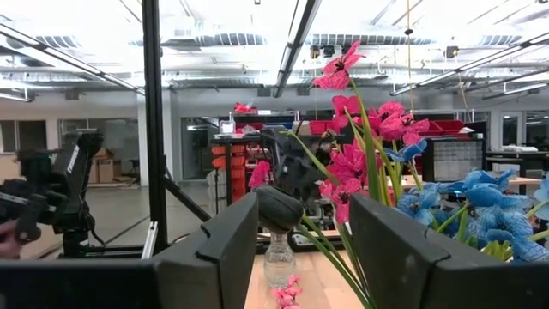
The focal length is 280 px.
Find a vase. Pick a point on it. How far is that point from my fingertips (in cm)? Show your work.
Where the fingertips would meet: pixel (302, 203), depth ~ 10.9 cm
Vase: pixel (279, 264), depth ~ 59.9 cm
Forward = object depth - fingertip depth = 59.9 - 10.9 = 49.0 cm
Right of the fingertips ~ -0.2 cm
Down from the fingertips ~ 21.7 cm
Distance = sqrt(forward**2 + right**2 + down**2) = sqrt(49.0**2 + (-0.2)**2 + 21.7**2) = 53.6 cm
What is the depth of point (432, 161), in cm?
244.6
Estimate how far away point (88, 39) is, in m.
3.650
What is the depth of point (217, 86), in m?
5.184
